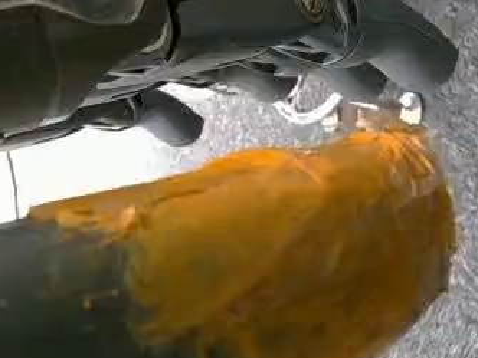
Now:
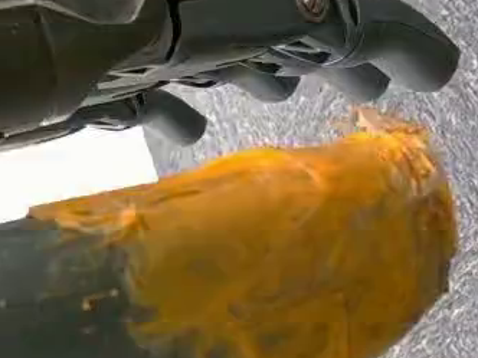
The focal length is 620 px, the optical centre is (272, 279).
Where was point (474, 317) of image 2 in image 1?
out of view
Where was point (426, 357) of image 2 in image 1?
out of view
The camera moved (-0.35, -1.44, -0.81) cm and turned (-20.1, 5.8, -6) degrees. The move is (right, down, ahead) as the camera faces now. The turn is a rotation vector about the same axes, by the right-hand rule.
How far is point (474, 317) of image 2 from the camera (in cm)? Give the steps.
In image 1: out of view, so can't triangulate
Depth by eye ≈ 71.0 cm
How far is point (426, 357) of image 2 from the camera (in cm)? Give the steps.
In image 1: out of view, so can't triangulate
Depth by eye ≈ 78.7 cm
